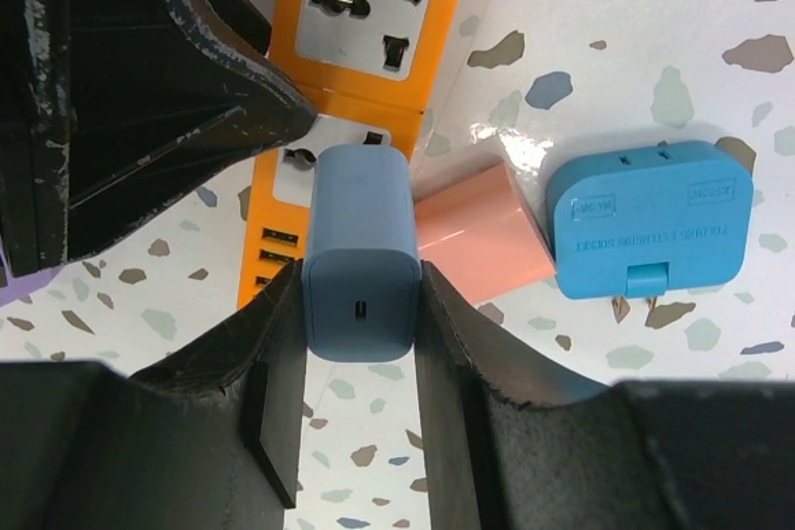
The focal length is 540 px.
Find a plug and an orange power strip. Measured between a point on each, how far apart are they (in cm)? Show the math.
Plug: pixel (360, 249), depth ~ 11.9 cm
Orange power strip: pixel (356, 8), depth ~ 14.6 cm
Difference across the image ~ 6.3 cm
Depth difference = 14.6 - 11.9 = 2.7 cm
Straight-line distance = sqrt(difference across the image**2 + depth difference**2) = sqrt(6.3**2 + 2.7**2) = 6.9 cm
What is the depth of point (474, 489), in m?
0.064
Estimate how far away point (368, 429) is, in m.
0.281
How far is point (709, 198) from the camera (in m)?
0.180
